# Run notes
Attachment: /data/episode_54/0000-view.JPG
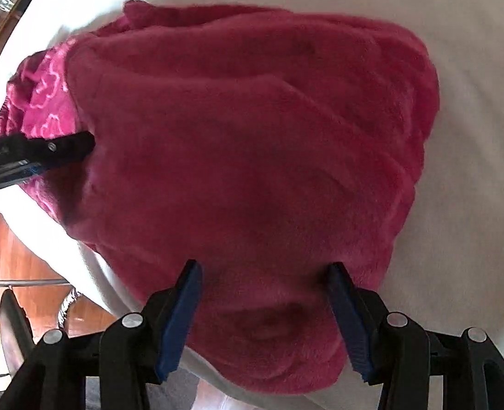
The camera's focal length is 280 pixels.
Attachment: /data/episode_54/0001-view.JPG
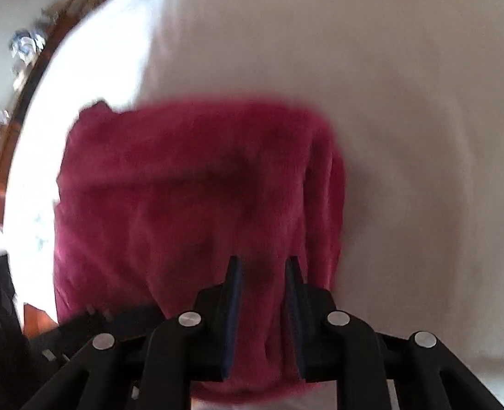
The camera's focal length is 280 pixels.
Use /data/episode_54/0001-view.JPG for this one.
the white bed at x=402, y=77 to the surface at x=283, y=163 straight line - 10 centimeters.
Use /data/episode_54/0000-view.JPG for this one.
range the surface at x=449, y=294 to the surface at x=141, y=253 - 17 centimeters.
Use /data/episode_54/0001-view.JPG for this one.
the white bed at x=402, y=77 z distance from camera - 16 centimeters.
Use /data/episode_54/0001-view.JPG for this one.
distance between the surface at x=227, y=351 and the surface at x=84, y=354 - 4 centimeters.
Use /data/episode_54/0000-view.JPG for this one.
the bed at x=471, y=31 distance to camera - 11 centimeters.
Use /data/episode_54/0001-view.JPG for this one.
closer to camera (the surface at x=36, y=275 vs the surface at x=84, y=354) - The surface at x=84, y=354.
